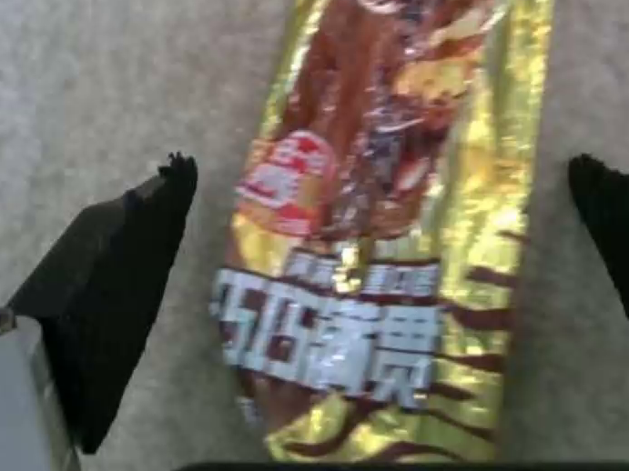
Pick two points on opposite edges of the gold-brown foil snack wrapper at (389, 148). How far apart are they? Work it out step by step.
Real span ~ 6.9 cm
Endpoints: (259, 131), (532, 167)
Apparent span = sqrt((532 - 259)**2 + (167 - 131)**2) = 275 px
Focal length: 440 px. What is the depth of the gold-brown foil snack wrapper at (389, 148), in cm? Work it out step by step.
Depth = focal length * real span / apparent span = 440 * 6.9 / 275 = 11.0 cm
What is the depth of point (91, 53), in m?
0.144
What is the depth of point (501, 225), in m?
0.101
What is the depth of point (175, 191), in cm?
11.0
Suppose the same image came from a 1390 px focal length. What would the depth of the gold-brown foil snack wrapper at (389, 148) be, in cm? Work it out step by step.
Depth = focal length * real span / apparent span = 1390 * 6.9 / 275 = 34.9 cm
